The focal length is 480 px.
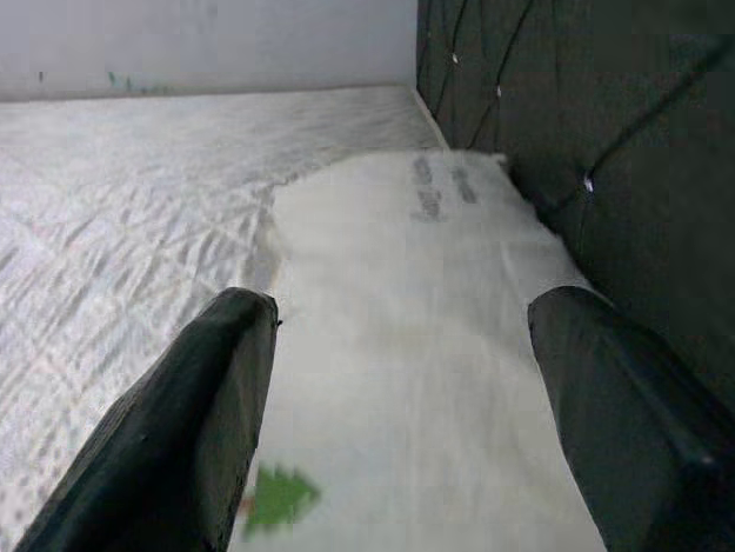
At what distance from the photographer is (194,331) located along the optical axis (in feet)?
0.25

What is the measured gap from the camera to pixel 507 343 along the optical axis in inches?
11.85

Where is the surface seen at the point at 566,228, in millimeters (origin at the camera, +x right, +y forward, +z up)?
(207, 498, 49)

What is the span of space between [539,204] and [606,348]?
0.52m

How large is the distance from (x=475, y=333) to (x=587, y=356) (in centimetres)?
23.0

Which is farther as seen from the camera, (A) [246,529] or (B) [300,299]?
(B) [300,299]

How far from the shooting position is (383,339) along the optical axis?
0.32m

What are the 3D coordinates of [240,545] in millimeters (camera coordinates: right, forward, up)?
(-67, 254, -143)

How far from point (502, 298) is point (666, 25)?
0.730ft

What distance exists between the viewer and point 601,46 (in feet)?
1.35

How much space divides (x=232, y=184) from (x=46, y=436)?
0.53 meters

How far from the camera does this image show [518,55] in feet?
1.93

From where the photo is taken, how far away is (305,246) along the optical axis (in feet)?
1.45

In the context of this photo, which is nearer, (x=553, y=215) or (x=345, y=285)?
(x=345, y=285)

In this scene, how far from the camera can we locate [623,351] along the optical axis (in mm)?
74

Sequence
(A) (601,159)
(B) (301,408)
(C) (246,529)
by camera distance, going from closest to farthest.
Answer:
(C) (246,529), (B) (301,408), (A) (601,159)

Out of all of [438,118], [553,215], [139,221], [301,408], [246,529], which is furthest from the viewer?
[438,118]

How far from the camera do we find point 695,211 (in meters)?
0.32

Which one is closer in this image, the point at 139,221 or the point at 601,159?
the point at 601,159

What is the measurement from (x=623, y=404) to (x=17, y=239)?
886 mm

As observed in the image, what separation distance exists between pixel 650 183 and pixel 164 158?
0.90 m

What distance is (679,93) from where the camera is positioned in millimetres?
324

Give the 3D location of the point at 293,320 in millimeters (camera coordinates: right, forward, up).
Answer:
(-57, 370, -35)
